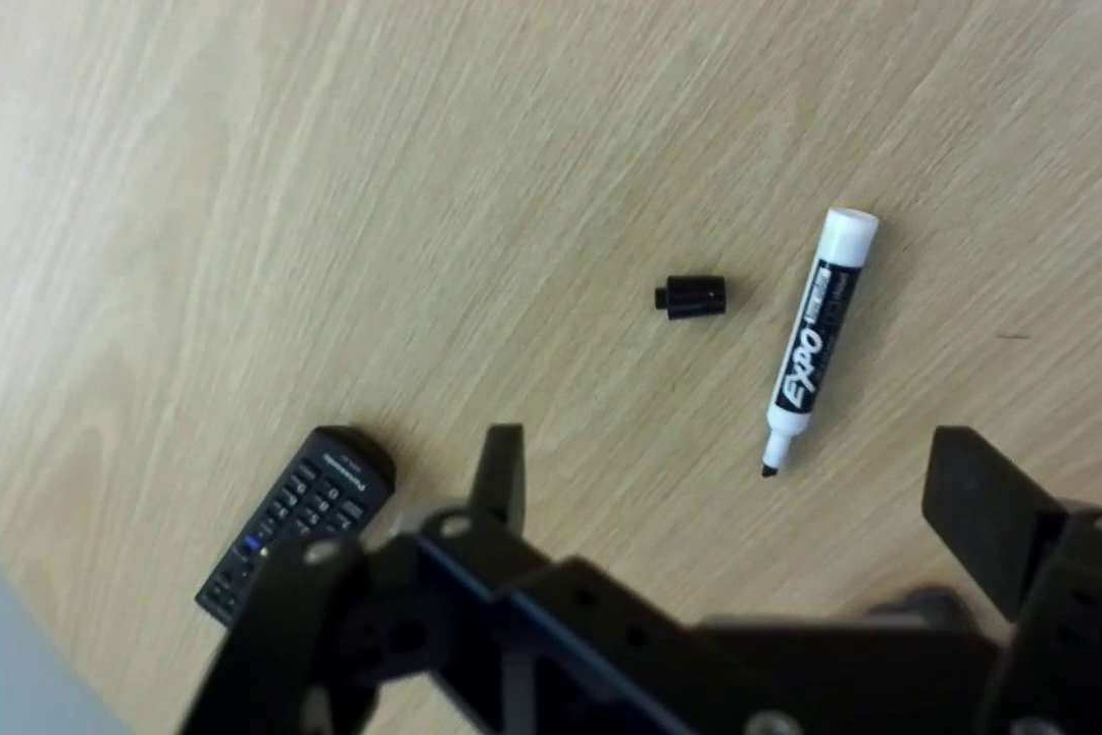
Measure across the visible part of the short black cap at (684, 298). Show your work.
Actual span: about 2.9 cm
Endpoints: (654, 298), (725, 298)
Span in the image = 725 - 654 = 71 px
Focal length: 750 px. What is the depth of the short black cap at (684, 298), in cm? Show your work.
Depth = focal length * actual span / span in the image = 750 * 2.9 / 71 = 30.6 cm
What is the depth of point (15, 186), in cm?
39.1
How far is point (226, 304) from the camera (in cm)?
38.1
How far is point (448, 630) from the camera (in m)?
0.116
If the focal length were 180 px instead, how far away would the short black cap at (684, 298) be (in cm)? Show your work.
Depth = focal length * actual span / span in the image = 180 * 2.9 / 71 = 7.4 cm
